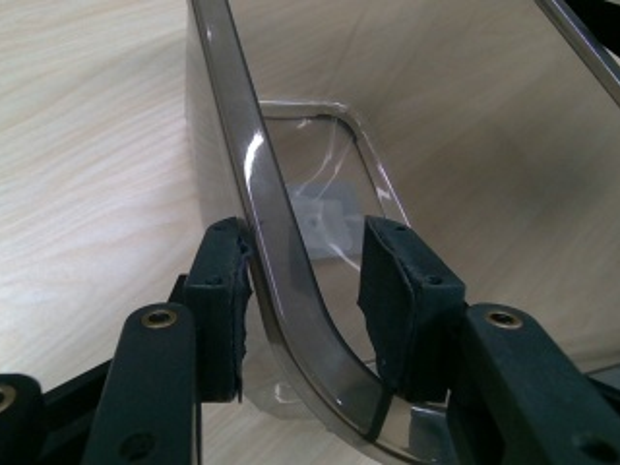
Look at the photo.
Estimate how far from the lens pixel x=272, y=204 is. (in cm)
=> around 10.2 centimetres
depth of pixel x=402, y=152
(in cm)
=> around 28.8 centimetres
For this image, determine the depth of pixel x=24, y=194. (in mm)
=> around 207 millimetres
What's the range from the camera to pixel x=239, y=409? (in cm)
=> around 19.1 centimetres
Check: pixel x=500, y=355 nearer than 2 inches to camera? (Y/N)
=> N
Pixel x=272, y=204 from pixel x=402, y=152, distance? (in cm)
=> around 20.4 centimetres
